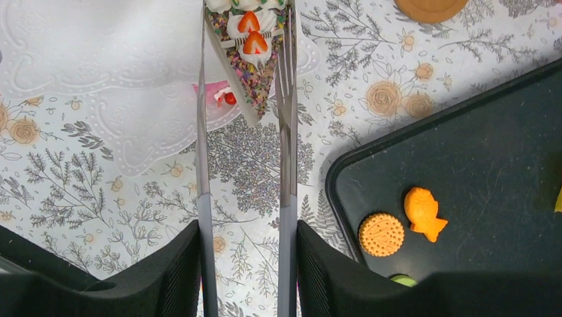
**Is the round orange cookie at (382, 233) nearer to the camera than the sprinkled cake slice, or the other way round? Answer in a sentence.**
The sprinkled cake slice is in front.

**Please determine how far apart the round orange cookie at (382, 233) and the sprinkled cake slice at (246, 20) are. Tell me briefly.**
roughly 11.2 inches

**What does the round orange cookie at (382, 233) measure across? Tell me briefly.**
Somewhere near 1.9 inches.

